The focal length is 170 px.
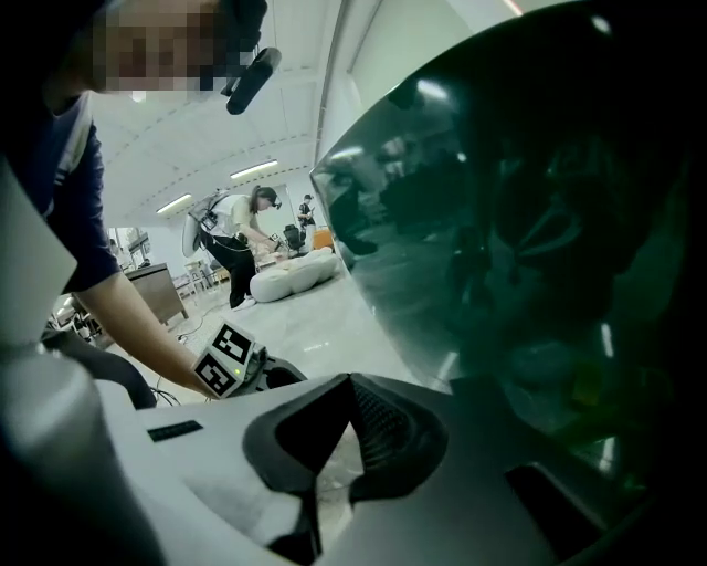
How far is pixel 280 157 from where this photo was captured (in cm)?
323.9

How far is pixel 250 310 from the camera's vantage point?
1292 millimetres

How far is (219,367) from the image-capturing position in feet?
0.550

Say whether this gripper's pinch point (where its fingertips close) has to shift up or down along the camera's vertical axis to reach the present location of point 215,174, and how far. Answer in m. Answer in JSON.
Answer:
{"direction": "up", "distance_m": 2.606}

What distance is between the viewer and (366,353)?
573 millimetres

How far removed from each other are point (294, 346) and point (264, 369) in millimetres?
494

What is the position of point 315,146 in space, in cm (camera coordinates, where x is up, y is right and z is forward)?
(325.7, -90.5, 313.4)

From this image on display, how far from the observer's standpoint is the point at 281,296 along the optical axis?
4.372ft

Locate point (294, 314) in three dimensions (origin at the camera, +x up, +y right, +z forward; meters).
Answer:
(-0.172, -0.383, 1.020)

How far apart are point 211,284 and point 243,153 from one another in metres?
3.741

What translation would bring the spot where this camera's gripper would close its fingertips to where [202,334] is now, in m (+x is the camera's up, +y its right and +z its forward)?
(-0.333, -1.244, 0.963)

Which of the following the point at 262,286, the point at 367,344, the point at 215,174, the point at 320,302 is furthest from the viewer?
the point at 215,174

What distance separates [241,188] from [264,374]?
5686 millimetres

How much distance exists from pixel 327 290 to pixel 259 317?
55.3 centimetres

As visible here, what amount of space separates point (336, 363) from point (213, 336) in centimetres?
44.3

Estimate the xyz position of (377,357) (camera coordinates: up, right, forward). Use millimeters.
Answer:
(-239, 77, 541)

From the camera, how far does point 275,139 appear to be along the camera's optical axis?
2642 mm

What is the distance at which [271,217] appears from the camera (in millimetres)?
4511

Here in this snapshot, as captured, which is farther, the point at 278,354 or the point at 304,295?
the point at 304,295

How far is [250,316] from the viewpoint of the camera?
45.70 inches

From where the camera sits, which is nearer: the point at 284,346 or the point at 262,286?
the point at 284,346

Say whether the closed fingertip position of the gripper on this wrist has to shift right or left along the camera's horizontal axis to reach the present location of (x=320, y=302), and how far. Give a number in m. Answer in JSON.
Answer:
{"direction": "left", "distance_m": 0.219}

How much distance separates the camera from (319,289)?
4.454ft

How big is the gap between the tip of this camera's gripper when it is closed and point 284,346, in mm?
720

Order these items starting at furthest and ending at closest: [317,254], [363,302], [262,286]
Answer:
[317,254] > [262,286] > [363,302]

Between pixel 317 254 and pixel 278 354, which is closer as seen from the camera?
pixel 278 354

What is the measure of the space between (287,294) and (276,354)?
763mm
